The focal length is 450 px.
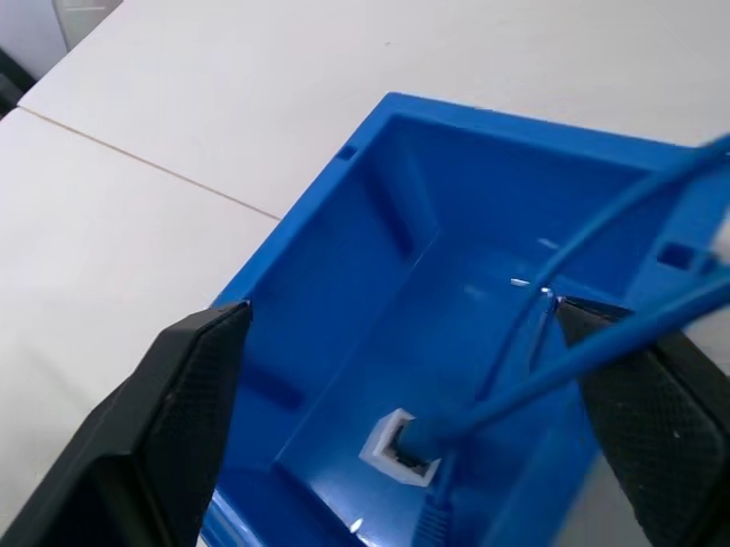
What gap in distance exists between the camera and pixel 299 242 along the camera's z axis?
0.562ft

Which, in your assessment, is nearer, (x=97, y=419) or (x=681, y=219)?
(x=97, y=419)

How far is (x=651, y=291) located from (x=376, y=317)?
0.422 ft

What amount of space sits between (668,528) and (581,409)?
3.6cm

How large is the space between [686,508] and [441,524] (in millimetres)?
110

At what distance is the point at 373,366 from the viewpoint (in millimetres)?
210

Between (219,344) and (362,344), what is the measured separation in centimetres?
14.1

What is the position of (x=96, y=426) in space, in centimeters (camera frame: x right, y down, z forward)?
(-3.6, 2.1, 6.1)

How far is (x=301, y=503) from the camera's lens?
18.8 cm

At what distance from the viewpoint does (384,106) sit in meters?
0.182

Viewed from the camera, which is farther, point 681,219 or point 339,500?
point 339,500

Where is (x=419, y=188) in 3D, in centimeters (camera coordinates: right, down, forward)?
(2.7, -3.9, 20.6)

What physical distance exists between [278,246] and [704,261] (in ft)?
0.426

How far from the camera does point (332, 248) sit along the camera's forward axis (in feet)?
0.608

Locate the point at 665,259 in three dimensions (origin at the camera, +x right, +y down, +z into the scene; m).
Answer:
(0.080, -0.004, 0.115)

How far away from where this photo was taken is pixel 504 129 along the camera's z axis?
0.154 m

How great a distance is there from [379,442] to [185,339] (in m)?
0.114

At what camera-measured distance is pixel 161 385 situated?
6.5 cm

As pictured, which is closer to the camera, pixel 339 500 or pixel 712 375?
pixel 712 375

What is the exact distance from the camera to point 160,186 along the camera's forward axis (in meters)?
0.376

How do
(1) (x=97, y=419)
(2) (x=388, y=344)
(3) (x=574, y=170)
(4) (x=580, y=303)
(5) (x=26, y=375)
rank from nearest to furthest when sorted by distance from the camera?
(1) (x=97, y=419), (4) (x=580, y=303), (3) (x=574, y=170), (2) (x=388, y=344), (5) (x=26, y=375)

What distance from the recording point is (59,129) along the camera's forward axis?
0.517m

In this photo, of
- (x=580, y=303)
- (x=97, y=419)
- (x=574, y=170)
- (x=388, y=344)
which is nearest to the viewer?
(x=97, y=419)
